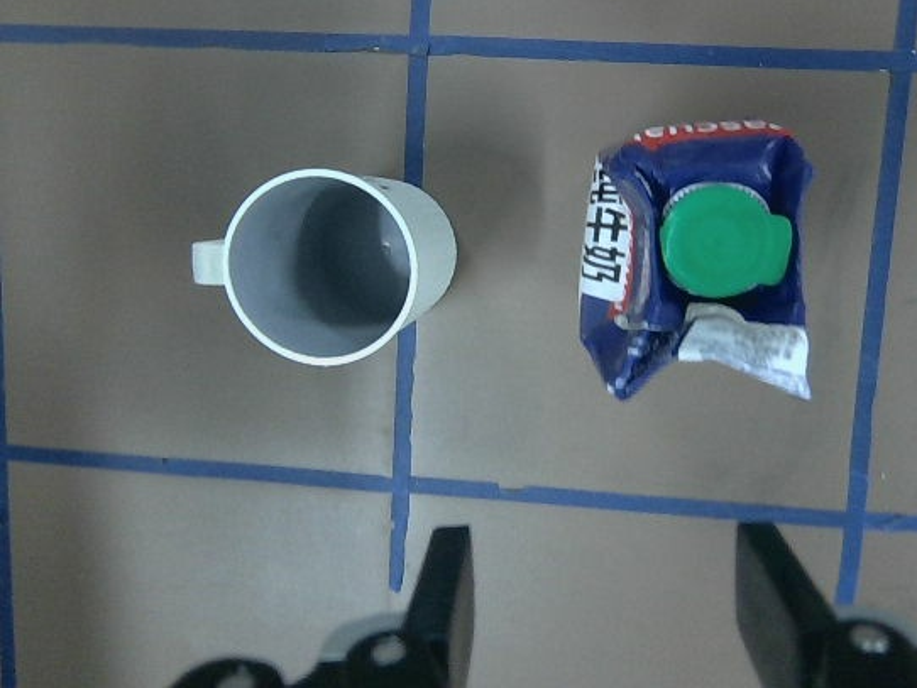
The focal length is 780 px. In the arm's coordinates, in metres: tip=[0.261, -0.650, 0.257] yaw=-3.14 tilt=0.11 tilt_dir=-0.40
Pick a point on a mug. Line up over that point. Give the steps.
Mug: at (332, 257)
Where the gripper would land: (616, 366)
Offset right in the image: about -0.151 m
Offset up in the image: about 0.059 m
Image right, in the arm's axes = (cos(yaw), sin(yaw)) = (cos(-3.14), sin(-3.14)) = (-1.000, -0.002)
Image up, in the arm's axes = (-sin(yaw), cos(yaw)) = (0.002, -1.000)
Move = offset right * image right + offset up * image up = -0.151 * (-1.000, -0.002) + 0.059 * (0.002, -1.000) = (0.151, -0.059) m
New position = tip + move = (0.261, -0.650) + (0.151, -0.059) = (0.412, -0.709) m
Length of the move = sqrt(0.151^2 + (-0.059)^2) = 0.162 m
Lined up to begin with (within 0.02 m)? 0.162 >= 0.02, so no
